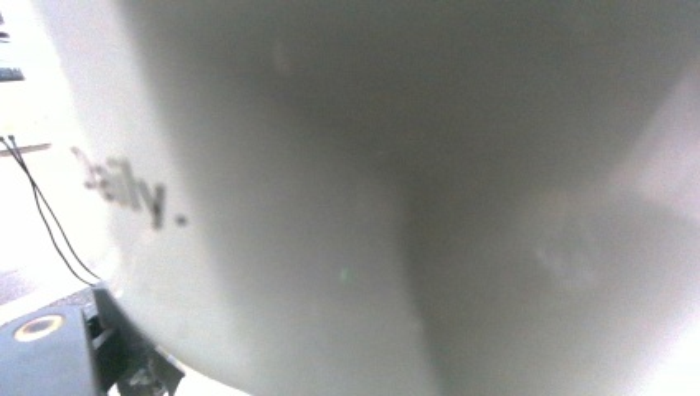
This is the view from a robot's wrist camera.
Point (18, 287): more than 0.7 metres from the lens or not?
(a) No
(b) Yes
b
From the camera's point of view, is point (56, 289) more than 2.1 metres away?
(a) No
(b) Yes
a
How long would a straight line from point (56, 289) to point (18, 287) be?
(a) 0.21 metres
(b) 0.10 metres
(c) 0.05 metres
b
